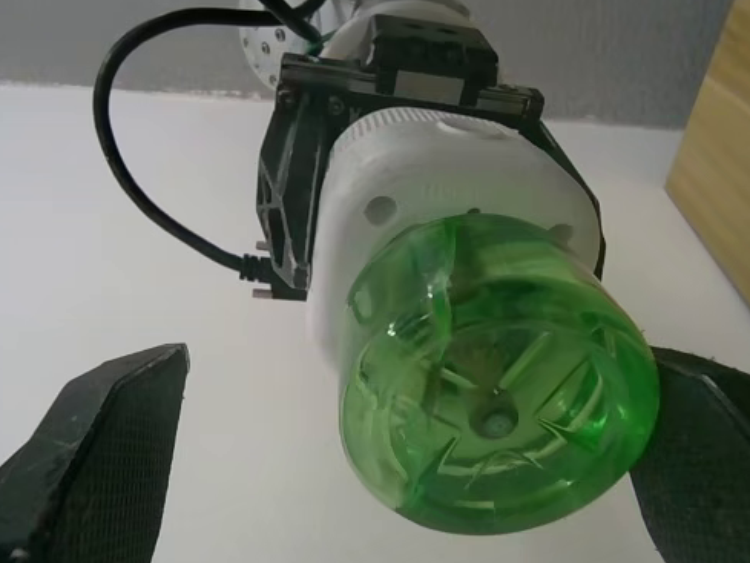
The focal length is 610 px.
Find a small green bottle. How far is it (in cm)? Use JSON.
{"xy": [502, 395], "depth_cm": 8.2}
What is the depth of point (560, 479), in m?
0.08
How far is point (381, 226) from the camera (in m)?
0.11
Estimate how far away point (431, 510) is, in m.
0.09
